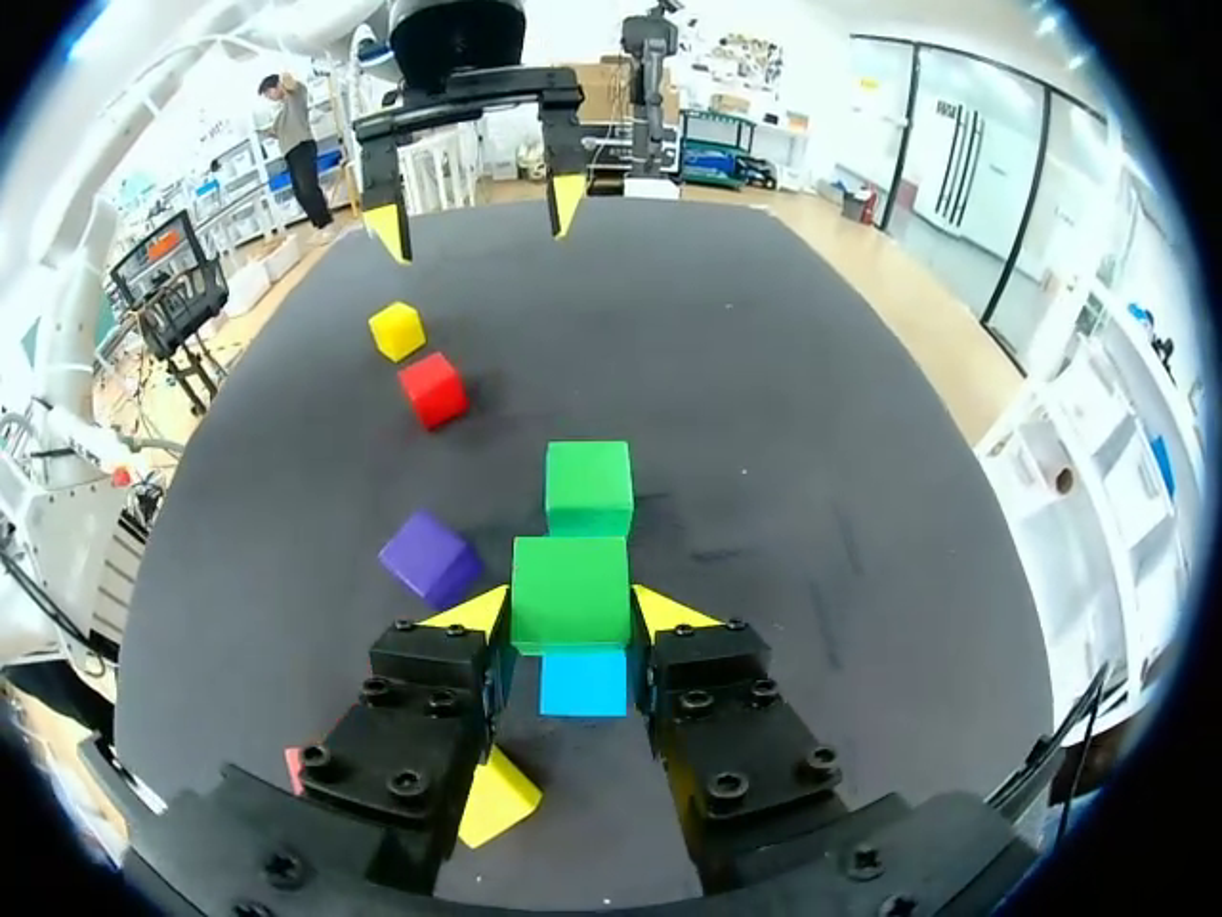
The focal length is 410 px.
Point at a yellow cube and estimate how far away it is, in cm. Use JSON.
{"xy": [396, 325], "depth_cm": 26.5}
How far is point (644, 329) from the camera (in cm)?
29.7
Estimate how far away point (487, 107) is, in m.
0.164
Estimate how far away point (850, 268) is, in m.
2.155
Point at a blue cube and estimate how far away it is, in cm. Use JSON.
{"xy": [583, 682], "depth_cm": 12.3}
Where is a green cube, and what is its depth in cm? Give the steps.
Position in the image: (569, 600)
Edge pixels: (510, 596), (629, 596)
Size in pixels = 629 - 510 = 119 px
True size ≈ 3.0 cm
Distance from the camera = focal length · true size / size in pixels = 410 · 3.0 / 119 = 10.3 cm
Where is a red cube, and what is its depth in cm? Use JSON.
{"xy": [430, 383], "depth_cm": 22.0}
